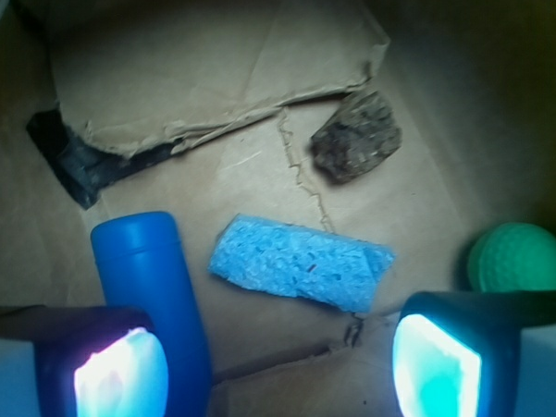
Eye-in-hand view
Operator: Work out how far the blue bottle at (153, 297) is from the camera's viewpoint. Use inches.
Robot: Depth: 4.2 inches.
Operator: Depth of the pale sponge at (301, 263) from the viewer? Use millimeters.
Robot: Its depth is about 119 millimeters.
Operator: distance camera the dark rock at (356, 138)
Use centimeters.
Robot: Depth: 12.4 centimeters.
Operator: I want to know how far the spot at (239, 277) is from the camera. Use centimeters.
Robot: Roughly 11.6 centimeters from the viewpoint.
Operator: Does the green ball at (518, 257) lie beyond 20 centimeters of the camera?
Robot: nope
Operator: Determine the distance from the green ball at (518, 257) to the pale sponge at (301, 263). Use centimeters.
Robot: Straight line: 8.5 centimeters.
